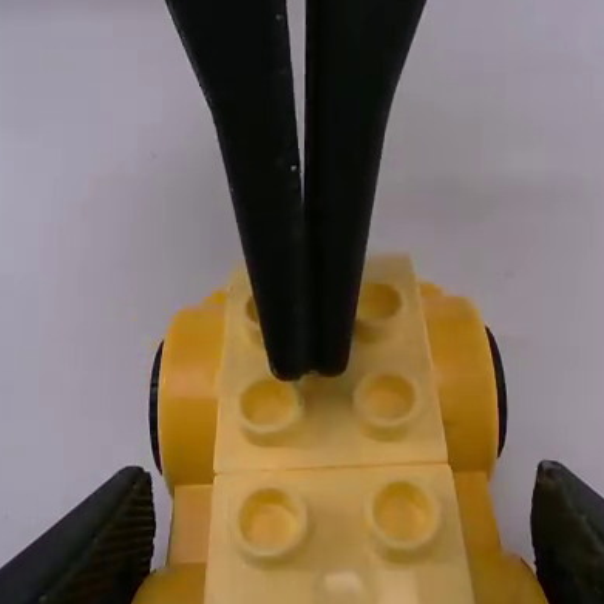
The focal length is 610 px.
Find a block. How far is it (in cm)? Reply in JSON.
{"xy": [343, 553], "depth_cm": 6.8}
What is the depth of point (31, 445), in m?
0.122
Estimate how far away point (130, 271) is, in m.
0.152
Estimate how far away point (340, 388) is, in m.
0.083
